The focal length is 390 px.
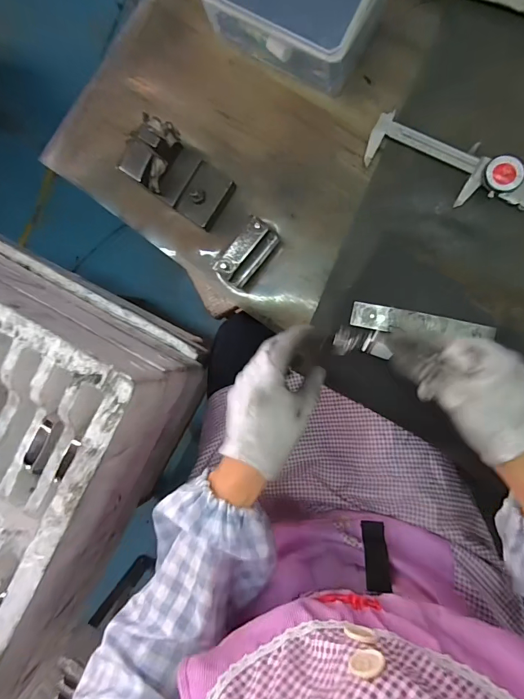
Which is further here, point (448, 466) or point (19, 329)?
point (448, 466)

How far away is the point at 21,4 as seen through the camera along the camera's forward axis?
62.54 inches

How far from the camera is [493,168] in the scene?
404 millimetres

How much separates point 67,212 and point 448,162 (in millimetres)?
1270

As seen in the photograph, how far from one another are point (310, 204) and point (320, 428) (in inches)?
11.08

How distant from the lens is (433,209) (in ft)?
1.40

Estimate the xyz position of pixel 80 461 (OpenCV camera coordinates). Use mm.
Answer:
(-160, 100, 350)

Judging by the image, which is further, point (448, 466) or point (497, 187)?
point (448, 466)

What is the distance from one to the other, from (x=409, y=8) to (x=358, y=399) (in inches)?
16.99

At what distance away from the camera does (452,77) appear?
1.390 ft

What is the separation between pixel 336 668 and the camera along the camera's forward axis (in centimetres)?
22.1

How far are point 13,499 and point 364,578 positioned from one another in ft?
1.17

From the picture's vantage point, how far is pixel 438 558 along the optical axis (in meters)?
0.43

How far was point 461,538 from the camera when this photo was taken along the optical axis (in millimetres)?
446

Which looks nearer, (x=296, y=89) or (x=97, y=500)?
(x=97, y=500)

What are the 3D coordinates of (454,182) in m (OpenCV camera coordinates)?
(0.204, -0.177, 0.420)

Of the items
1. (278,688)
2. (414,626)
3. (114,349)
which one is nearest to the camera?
(278,688)

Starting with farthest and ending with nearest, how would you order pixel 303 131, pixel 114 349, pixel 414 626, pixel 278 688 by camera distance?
pixel 303 131, pixel 114 349, pixel 414 626, pixel 278 688

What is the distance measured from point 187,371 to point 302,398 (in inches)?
8.31

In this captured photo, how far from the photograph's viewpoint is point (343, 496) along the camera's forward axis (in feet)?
1.65

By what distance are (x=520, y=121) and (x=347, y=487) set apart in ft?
1.48

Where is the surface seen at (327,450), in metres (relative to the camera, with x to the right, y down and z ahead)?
(0.086, 0.133, 0.521)

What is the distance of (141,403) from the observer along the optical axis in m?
0.38
